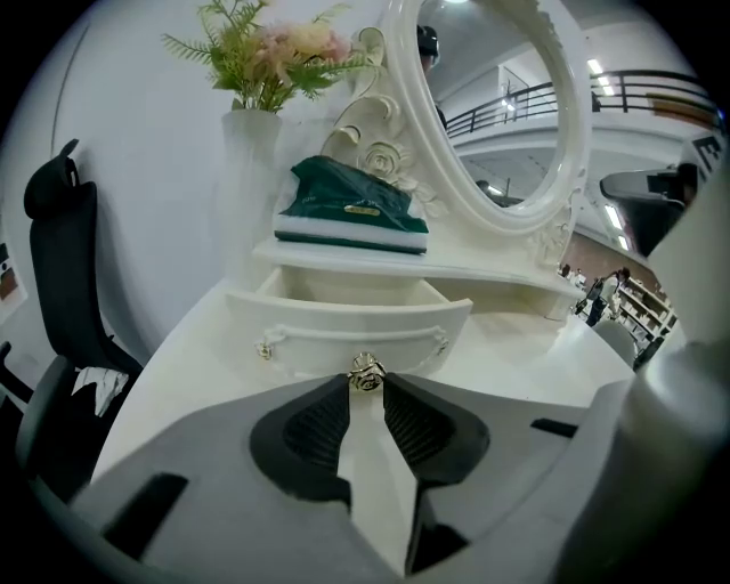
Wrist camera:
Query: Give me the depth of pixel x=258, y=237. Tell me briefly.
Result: Roughly 18.9 centimeters from the viewpoint.
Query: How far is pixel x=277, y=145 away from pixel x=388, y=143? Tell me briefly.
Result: Approximately 14.7 centimeters.
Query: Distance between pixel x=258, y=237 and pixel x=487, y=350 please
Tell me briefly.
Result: roughly 33.8 centimeters
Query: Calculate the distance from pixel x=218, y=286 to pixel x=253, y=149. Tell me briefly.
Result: Best guess: 21.4 centimeters.
